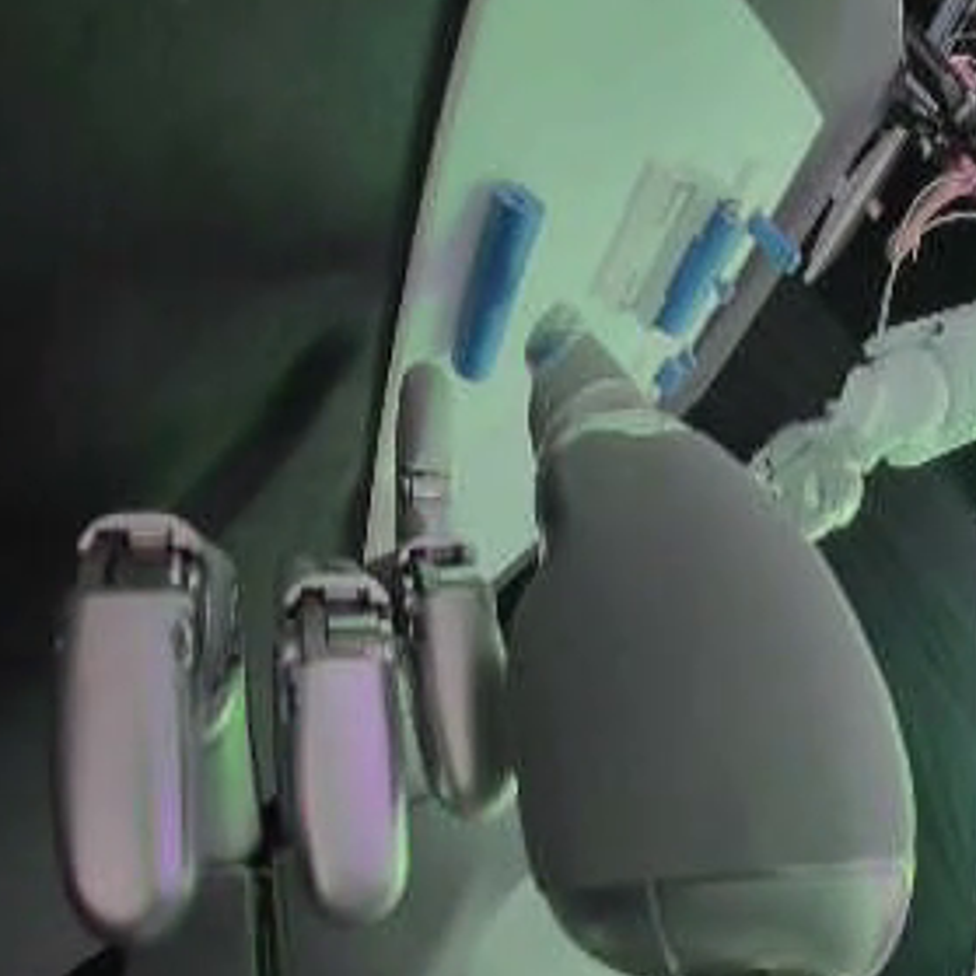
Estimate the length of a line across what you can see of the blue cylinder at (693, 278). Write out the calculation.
True span ≈ 6.3 cm
Edge pixels: (664, 331), (737, 204)
Span in pixels = √((737 - 664)² + (331 - 204)²) = 146 px
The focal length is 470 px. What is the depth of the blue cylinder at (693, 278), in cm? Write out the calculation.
Depth = focal length · true span / span in pixels = 470 · 6.3 / 146 = 20.3 cm
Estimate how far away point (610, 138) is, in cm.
13.5
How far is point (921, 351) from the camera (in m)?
0.355
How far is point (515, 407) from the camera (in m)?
0.218
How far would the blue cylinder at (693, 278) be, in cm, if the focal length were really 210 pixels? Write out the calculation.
Depth = focal length · true span / span in pixels = 210 · 6.3 / 146 = 9.1 cm
